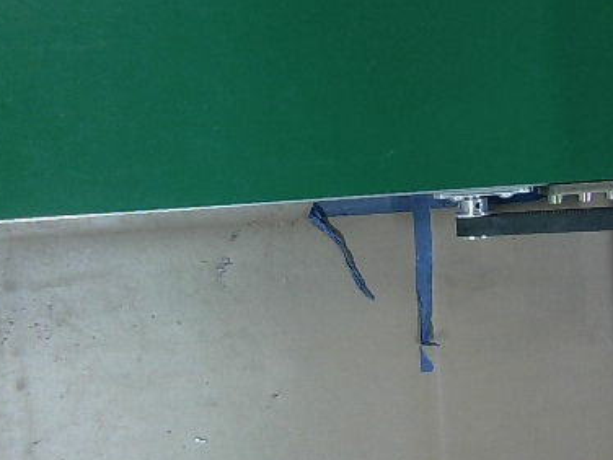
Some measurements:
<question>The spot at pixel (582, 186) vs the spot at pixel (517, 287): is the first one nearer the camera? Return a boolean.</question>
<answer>True</answer>
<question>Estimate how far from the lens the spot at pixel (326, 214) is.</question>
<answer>About 44.8 centimeters.</answer>
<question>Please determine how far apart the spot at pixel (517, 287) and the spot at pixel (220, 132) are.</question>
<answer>About 19.7 centimeters.</answer>
